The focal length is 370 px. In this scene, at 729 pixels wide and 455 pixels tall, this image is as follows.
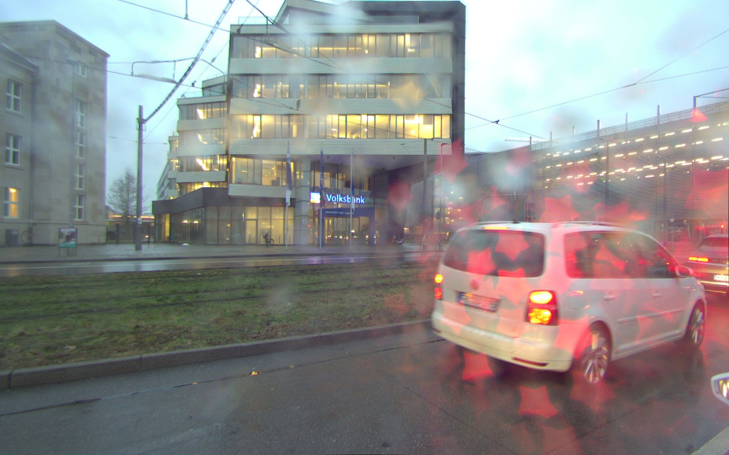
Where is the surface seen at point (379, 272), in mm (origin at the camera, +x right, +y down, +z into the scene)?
(410, 1325, 12183)

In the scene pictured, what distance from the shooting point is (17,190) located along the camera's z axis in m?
26.0

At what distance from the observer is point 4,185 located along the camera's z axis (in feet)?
83.5

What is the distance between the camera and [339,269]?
516 inches

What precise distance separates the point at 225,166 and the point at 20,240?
68.3 feet

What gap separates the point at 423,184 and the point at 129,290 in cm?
2544

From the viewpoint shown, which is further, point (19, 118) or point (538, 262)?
point (19, 118)

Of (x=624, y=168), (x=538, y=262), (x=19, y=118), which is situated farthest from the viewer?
(x=624, y=168)

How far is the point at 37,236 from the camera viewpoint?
2657 cm

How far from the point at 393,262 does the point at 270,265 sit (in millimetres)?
5429

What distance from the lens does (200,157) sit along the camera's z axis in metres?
53.5

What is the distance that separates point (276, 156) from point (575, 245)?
3554cm

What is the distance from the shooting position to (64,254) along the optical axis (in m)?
16.3

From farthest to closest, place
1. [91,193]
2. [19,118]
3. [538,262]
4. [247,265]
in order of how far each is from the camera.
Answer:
[91,193]
[19,118]
[247,265]
[538,262]

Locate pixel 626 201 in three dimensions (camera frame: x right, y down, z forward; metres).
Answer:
(51.53, -5.53, 74.34)

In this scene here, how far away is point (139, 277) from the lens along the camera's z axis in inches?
412

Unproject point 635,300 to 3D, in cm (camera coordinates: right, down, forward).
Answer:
(295, 75, 411)

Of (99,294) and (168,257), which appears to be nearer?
(99,294)

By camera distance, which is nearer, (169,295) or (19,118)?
(169,295)

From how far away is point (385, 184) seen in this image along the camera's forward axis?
44045 millimetres

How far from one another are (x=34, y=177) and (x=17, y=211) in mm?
2554

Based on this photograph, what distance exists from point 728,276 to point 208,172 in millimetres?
55116

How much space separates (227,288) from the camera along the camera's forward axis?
8605 millimetres
